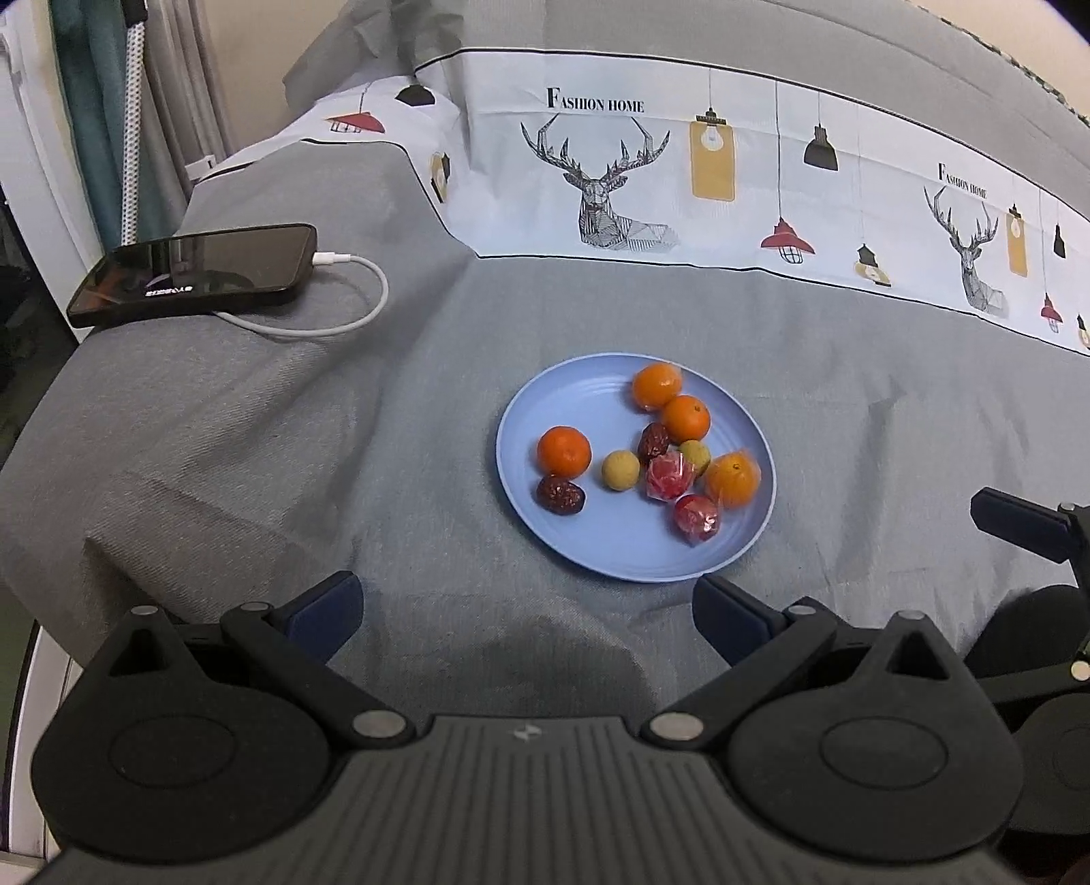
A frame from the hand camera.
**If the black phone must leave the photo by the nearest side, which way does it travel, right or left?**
Left.

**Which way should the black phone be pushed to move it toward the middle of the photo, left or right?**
Right.

